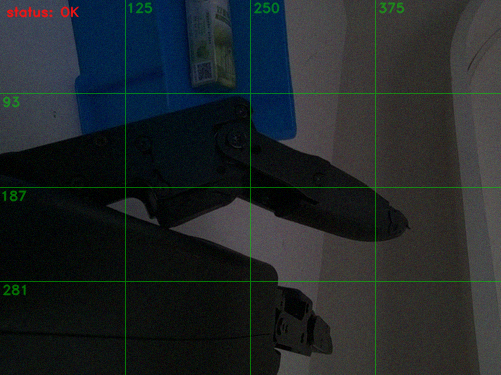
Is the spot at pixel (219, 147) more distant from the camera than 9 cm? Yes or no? No.
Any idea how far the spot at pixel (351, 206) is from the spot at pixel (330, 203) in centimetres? Estimated: 0.8 cm.
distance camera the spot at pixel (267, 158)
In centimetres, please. The camera is 8.0 cm from the spot at pixel (267, 158).
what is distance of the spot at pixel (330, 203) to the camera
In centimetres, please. The camera is 8.5 cm from the spot at pixel (330, 203).
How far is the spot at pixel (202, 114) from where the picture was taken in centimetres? That's 7.8 cm.
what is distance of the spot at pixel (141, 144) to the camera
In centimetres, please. About 7.0 cm.
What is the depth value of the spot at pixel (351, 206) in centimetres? Estimated at 8.9 cm.
